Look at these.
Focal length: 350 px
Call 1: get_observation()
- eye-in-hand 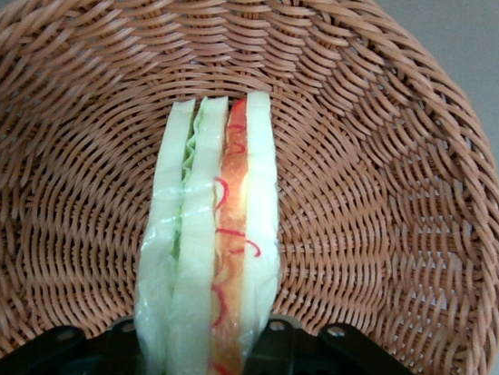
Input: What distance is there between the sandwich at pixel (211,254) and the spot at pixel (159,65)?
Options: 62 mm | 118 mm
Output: 118 mm
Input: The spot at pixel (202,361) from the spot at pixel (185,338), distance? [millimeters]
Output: 8 mm
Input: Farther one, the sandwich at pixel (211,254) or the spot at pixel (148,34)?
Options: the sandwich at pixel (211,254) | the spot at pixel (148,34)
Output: the spot at pixel (148,34)
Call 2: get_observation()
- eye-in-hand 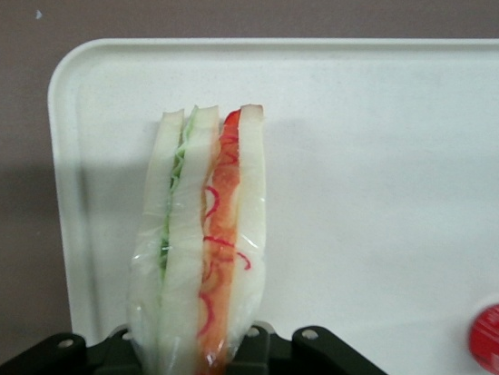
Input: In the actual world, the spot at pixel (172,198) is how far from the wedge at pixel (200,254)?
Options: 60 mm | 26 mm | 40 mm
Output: 26 mm
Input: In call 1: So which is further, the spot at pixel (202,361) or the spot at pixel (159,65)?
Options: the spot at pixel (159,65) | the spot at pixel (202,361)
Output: the spot at pixel (159,65)
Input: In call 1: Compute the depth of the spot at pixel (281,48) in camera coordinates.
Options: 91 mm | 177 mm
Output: 177 mm
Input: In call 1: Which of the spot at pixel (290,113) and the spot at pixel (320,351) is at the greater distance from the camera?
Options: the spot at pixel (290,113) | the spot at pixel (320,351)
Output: the spot at pixel (290,113)
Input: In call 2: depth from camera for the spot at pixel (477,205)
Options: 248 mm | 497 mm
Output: 248 mm
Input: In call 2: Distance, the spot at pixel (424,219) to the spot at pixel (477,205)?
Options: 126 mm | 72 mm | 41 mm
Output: 41 mm
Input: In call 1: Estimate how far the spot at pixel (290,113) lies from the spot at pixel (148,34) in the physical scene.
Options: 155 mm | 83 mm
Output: 83 mm
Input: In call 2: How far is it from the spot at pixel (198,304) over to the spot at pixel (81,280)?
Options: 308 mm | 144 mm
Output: 144 mm
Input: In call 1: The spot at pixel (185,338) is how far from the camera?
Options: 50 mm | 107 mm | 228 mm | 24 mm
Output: 107 mm
